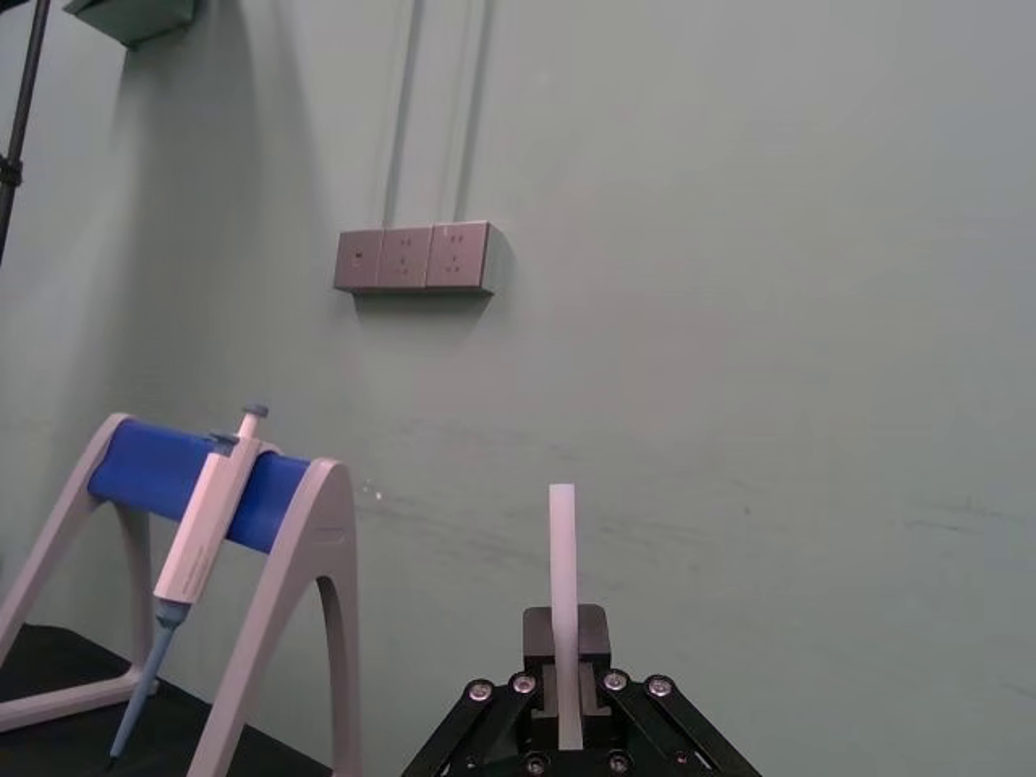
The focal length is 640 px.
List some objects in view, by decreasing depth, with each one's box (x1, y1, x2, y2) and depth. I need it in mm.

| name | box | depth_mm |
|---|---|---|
| wall power socket | [335, 222, 500, 295] | 851 |
| white pipette | [108, 406, 274, 771] | 443 |
| blue white pipette stand | [0, 414, 359, 777] | 429 |

